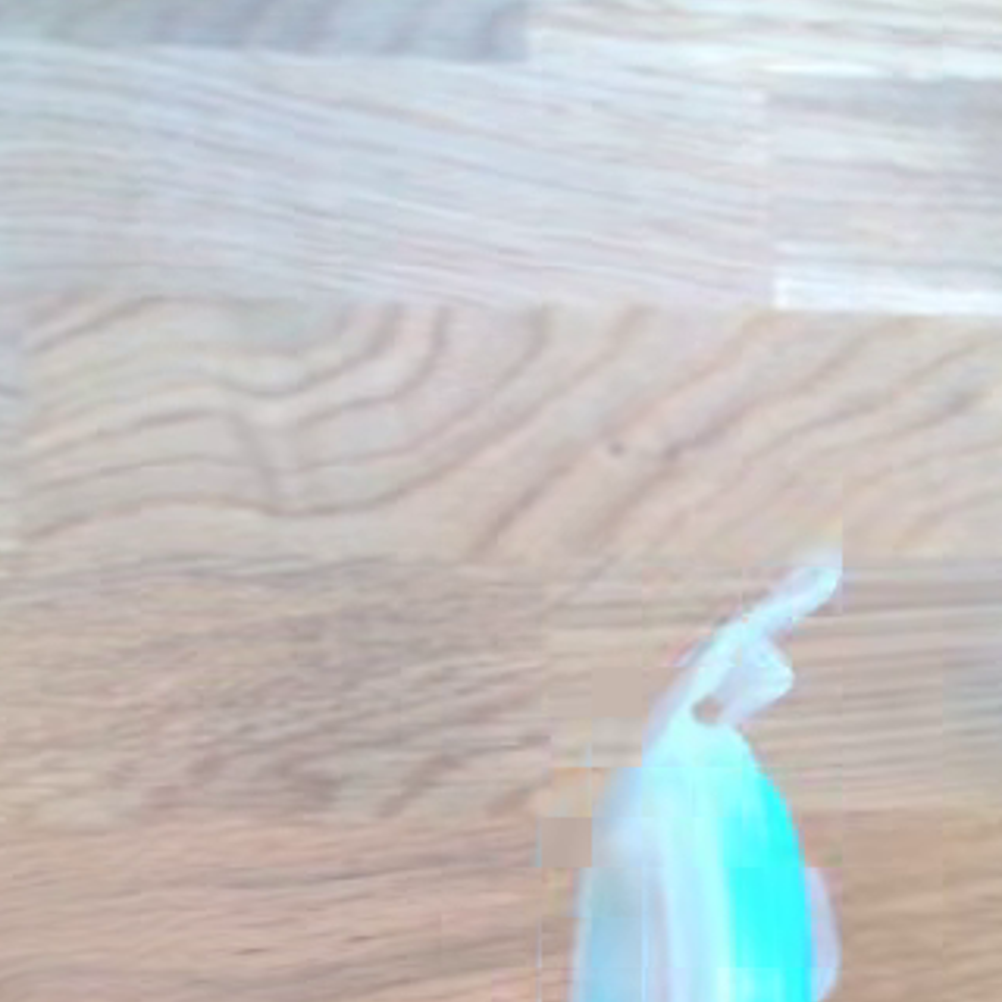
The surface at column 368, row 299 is 0 mm above the tabletop.
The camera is 352 mm above the tabletop.
